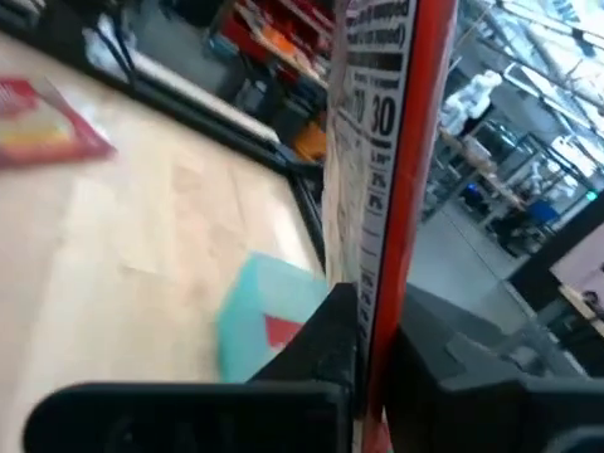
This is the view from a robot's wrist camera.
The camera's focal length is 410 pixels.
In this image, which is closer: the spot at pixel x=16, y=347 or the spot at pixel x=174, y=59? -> spot at pixel x=16, y=347
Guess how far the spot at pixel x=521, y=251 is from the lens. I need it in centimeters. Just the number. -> 468.6
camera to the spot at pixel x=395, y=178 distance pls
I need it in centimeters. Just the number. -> 6.8
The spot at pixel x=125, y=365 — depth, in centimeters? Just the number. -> 26.9
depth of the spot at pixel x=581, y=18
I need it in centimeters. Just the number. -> 415.0
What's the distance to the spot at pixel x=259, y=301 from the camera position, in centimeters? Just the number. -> 29.7
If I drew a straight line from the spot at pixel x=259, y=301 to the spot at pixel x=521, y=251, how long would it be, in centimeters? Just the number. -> 512.6
